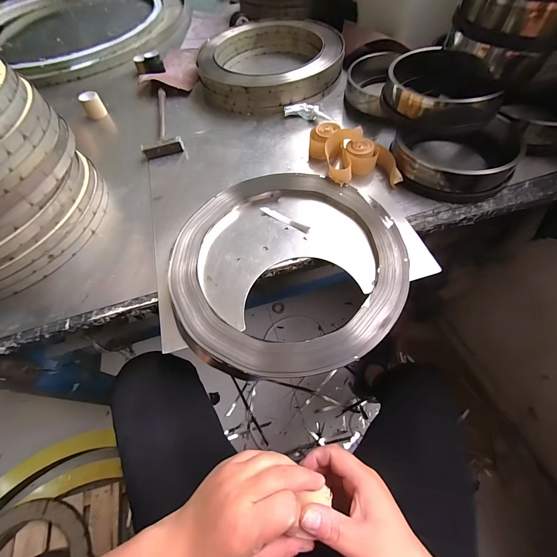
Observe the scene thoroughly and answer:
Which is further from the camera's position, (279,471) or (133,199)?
(133,199)

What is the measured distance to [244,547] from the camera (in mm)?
198

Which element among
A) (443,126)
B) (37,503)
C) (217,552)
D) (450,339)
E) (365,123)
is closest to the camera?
(217,552)

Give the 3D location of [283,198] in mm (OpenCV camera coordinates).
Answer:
(8, -127, 436)

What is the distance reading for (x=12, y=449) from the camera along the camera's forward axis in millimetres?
1008

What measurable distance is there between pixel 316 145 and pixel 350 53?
301 millimetres

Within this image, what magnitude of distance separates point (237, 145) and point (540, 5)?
0.454 metres

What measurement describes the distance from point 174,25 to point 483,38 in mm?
852

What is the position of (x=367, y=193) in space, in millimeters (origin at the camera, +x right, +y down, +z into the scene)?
(142, -135, 437)

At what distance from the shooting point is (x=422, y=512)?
1.318 feet

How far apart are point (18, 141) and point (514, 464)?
135.9 centimetres

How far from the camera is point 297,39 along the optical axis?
2.226 ft

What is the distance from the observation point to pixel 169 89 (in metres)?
0.641

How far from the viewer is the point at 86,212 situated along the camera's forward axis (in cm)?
41.9

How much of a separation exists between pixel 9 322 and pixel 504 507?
1.238 meters

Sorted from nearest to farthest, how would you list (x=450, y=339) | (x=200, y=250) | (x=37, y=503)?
1. (x=200, y=250)
2. (x=37, y=503)
3. (x=450, y=339)

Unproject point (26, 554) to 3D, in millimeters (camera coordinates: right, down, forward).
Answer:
(-683, 747, 745)

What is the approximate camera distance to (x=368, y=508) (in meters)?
0.238

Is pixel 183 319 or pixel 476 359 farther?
pixel 476 359

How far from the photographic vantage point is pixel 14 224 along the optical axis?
1.135ft

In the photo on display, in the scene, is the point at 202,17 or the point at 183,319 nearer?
the point at 183,319

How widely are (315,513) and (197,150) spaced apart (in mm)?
553

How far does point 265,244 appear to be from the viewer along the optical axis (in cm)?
39.9
